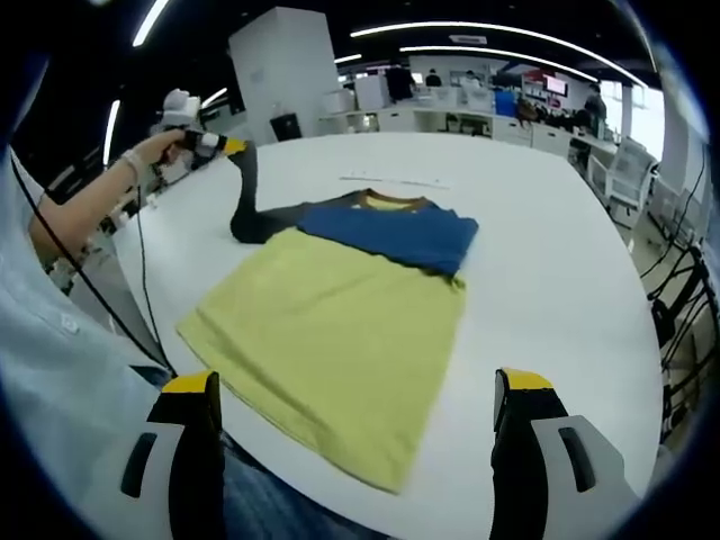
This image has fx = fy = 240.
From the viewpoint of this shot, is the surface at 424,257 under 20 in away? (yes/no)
yes
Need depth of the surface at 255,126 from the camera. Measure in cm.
194.0 cm
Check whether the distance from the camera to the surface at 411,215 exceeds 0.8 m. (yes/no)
no
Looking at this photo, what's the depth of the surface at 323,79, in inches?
99.8 in
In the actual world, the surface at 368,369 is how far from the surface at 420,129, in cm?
265.1 cm
